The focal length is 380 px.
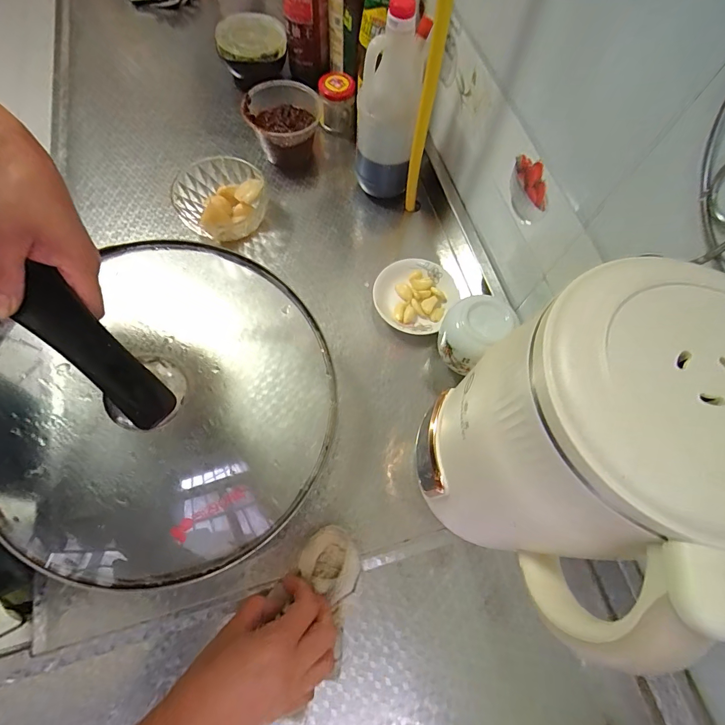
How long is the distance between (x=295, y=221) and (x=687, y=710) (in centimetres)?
66.4

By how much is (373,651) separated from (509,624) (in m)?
0.25

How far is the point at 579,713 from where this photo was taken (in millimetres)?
624

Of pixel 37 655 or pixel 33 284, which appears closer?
pixel 33 284

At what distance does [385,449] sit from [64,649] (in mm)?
355

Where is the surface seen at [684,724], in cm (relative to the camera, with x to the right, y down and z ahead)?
(27.4, 30.8, 32.1)

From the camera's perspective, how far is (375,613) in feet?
2.27

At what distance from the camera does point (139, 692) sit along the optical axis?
0.34m

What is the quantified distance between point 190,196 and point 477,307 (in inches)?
16.34

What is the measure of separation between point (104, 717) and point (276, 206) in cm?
58.6

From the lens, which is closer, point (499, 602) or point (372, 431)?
point (372, 431)

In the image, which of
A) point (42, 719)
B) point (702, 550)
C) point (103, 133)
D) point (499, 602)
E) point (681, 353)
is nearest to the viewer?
point (702, 550)

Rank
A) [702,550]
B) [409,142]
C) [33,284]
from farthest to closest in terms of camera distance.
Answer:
[409,142]
[33,284]
[702,550]

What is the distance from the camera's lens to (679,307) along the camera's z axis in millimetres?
167

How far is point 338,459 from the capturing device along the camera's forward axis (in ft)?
1.40

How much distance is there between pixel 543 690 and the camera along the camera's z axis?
641mm

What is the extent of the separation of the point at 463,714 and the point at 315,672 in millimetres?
516

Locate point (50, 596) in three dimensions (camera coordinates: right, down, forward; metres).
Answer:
(-0.290, 0.217, 0.350)

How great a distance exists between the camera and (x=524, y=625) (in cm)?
67.1

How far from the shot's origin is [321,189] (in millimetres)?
579

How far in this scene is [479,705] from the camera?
636mm

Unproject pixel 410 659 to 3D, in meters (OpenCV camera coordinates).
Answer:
(0.084, 0.517, 0.656)

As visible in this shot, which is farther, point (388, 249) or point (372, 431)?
point (388, 249)
